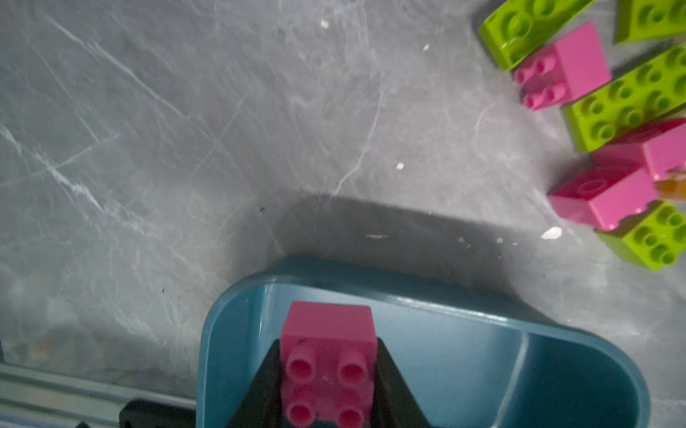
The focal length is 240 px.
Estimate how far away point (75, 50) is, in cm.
18.0
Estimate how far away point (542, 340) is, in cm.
17.6
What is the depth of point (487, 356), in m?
0.192
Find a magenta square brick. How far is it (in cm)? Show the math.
Location: (326, 334)
Endpoints: (282, 364), (375, 364)
Size in the image = 375 - 282 = 93 px
Physical size ≈ 3.0 cm
Distance from the camera = focal length * physical size / size in the image = 240 * 3.0 / 93 = 7.7 cm
